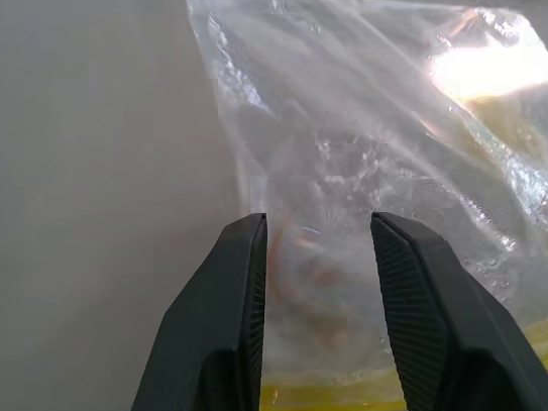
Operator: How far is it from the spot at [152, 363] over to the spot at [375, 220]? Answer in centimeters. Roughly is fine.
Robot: approx 6 centimeters
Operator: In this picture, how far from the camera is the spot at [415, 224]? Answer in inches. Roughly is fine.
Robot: Roughly 3 inches from the viewpoint.
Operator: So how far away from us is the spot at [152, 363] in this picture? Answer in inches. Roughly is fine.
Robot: 2 inches or so.
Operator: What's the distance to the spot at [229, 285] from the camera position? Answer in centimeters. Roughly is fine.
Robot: Looks like 7 centimeters.
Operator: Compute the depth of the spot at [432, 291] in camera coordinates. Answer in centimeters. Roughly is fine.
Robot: I'd estimate 7 centimeters.
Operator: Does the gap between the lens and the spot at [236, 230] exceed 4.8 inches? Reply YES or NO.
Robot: NO
